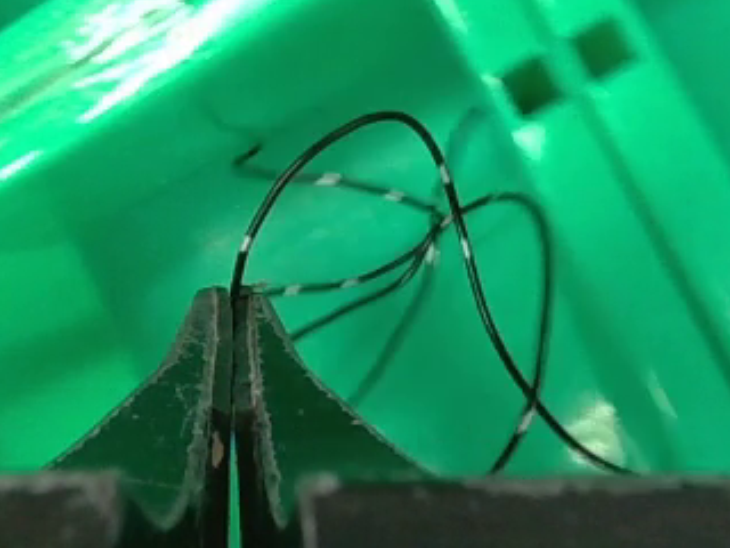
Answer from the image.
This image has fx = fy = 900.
[INFO] the surface at 436,430-the surface at 706,206 closer to camera: The surface at 706,206
[INFO] the surface at 92,252 distance from lens: 199 millimetres
[INFO] the surface at 596,403 z distance from camera: 195 millimetres
